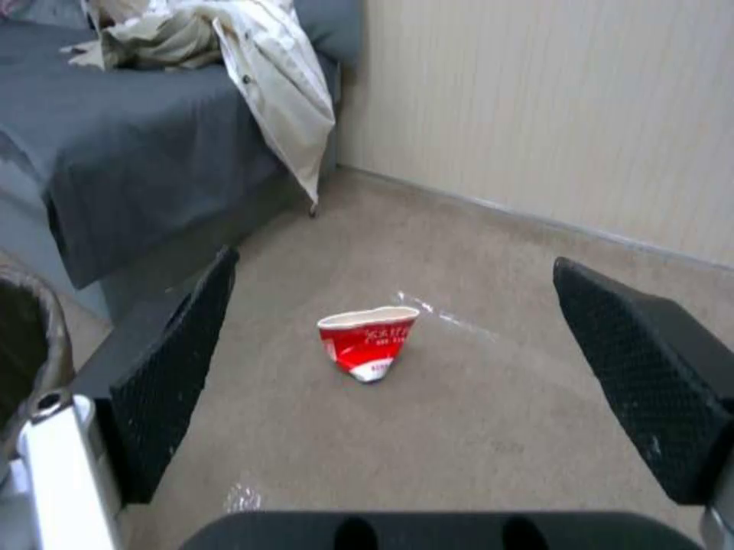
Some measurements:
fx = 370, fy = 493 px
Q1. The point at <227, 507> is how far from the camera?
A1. 45.2cm

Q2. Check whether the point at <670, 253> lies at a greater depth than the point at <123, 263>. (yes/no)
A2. yes

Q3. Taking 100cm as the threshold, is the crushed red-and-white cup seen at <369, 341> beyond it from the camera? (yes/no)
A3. no

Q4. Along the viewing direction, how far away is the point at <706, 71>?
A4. 72.9cm

